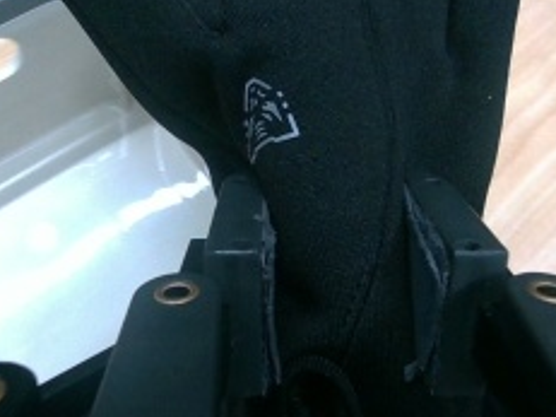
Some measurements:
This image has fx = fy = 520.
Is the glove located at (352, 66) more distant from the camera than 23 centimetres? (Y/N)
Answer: N.
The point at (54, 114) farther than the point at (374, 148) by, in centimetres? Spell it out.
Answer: Eighteen centimetres.
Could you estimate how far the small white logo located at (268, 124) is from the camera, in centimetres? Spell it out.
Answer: Ten centimetres.
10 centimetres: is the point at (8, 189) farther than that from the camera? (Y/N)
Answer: Y.
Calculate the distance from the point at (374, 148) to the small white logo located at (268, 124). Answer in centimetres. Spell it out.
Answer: Two centimetres.
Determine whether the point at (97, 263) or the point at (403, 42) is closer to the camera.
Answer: The point at (403, 42).
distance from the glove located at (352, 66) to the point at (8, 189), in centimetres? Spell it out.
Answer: Twenty-three centimetres.
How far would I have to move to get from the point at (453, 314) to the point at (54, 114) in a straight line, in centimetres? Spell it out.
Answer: Twenty-five centimetres.
